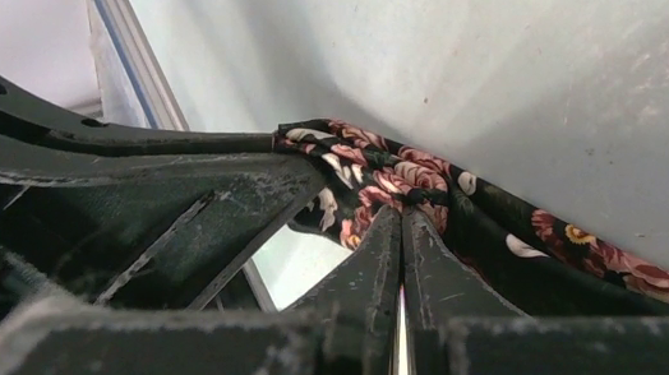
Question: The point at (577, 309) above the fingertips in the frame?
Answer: no

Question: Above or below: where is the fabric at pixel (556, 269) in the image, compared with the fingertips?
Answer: below

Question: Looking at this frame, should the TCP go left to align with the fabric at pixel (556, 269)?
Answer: no

